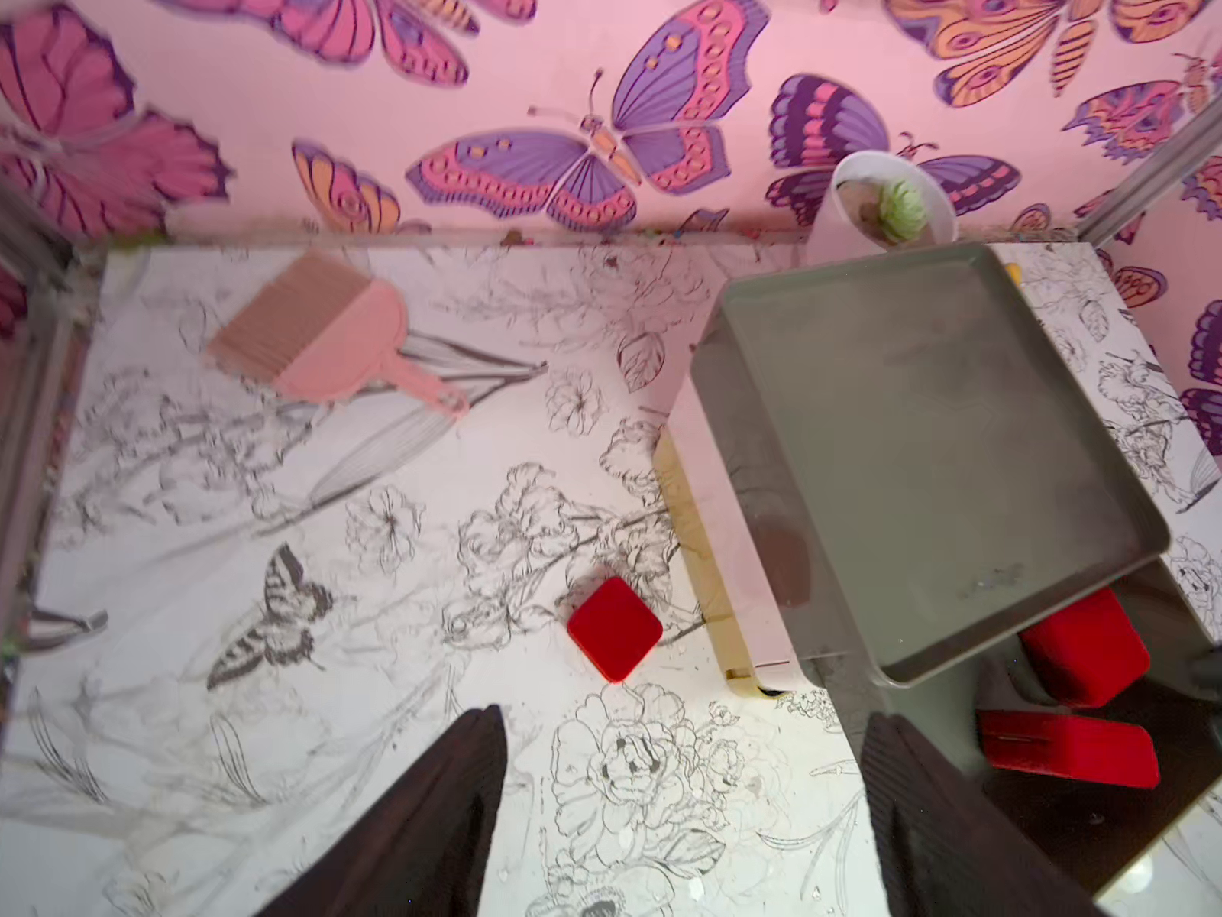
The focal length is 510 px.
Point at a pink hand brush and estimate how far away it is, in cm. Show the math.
Pixel: (317, 335)
Endpoints: (250, 302), (463, 395)
Size in the image = √((463 − 250)² + (395 − 302)²) = 232 px
Physical size ≈ 18.8 cm
Depth = focal length × physical size ÷ size in the image = 510 × 18.8 ÷ 232 = 41.3 cm
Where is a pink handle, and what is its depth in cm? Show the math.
Pixel: (403, 374)
Endpoints: (383, 362), (467, 412)
Size in the image = √((467 − 383)² + (412 − 362)²) = 98 px
Physical size ≈ 8.1 cm
Depth = focal length × physical size ÷ size in the image = 510 × 8.1 ÷ 98 = 42.2 cm
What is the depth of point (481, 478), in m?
0.424
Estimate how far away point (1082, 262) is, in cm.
70.0
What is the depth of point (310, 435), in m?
0.409
